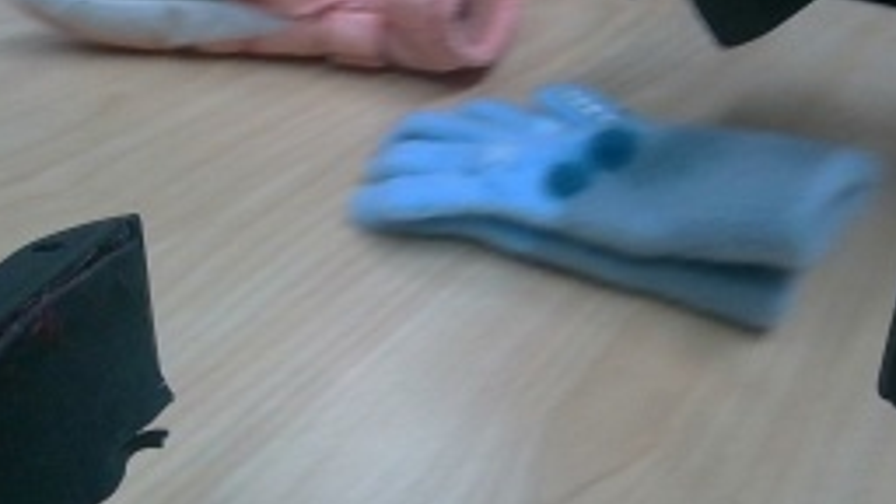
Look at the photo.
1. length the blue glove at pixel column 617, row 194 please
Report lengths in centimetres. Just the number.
13.4
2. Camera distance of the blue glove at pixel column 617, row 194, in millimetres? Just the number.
206
